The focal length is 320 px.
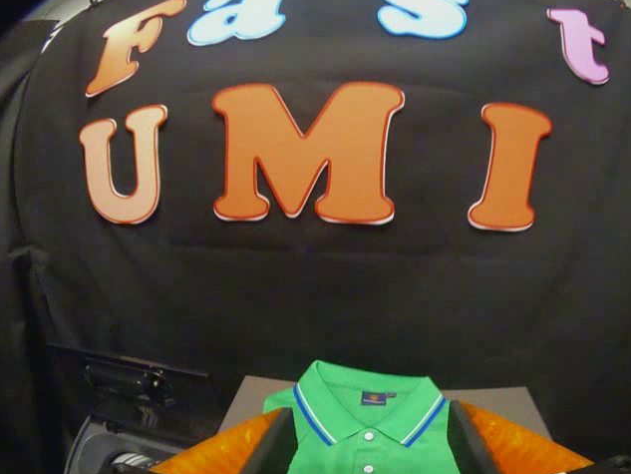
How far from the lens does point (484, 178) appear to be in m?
0.62

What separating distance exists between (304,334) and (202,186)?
0.48 meters

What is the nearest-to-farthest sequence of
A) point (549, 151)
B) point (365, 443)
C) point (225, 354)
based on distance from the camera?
point (365, 443) → point (549, 151) → point (225, 354)

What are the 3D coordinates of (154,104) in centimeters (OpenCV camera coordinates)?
(-40.9, -37.8, 64.4)

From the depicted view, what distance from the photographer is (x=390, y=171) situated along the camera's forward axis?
0.64 meters

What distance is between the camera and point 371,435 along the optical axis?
242mm

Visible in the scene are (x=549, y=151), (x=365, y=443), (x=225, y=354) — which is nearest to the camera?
(x=365, y=443)

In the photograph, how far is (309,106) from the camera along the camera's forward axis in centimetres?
62.5

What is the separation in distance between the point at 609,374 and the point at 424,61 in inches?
50.84

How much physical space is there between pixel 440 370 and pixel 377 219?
0.51m

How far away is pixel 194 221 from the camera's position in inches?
28.25

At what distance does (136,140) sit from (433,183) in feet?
2.33

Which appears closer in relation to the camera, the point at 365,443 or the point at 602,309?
the point at 365,443

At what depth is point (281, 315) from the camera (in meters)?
0.76

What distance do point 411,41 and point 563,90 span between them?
393 mm

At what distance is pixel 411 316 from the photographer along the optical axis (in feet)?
2.37

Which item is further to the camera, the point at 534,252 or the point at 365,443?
the point at 534,252

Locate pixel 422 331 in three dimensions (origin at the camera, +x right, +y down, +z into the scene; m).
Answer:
(0.260, 0.267, 0.730)

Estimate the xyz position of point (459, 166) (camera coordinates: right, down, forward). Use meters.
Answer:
(0.296, -0.181, 0.620)

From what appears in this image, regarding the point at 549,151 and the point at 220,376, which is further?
the point at 220,376

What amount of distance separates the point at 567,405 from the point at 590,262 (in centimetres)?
68.8

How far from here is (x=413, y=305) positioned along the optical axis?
0.71 meters

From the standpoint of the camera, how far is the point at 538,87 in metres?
0.54
